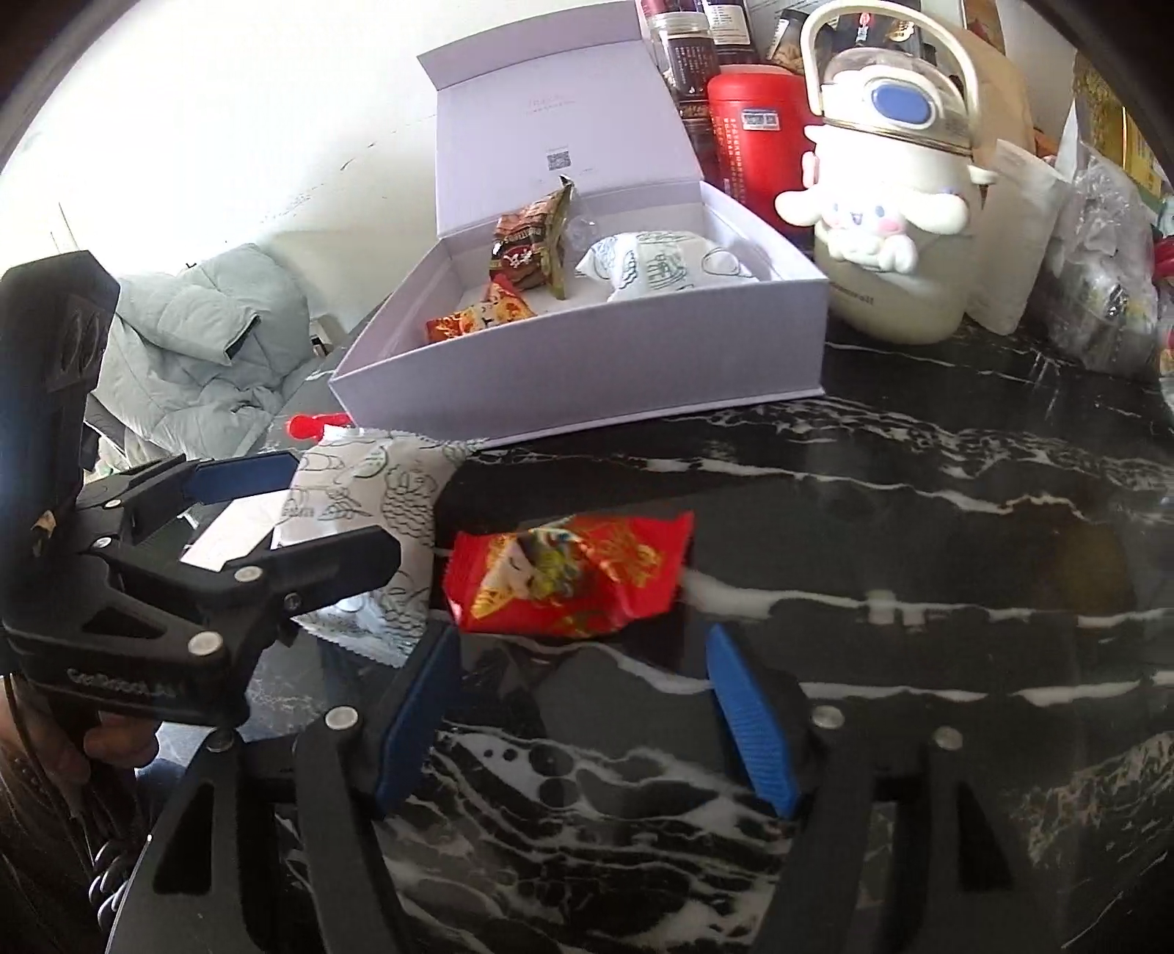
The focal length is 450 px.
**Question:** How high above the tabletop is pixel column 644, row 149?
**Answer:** About 88 mm

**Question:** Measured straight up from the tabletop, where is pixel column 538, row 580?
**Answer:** About 26 mm

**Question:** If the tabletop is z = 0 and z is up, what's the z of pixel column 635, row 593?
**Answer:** About 16 mm

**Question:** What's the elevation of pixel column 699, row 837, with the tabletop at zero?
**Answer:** About 0 mm

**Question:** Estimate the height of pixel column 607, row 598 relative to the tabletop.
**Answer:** About 17 mm

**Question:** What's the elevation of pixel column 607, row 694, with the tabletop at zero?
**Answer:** About 0 mm

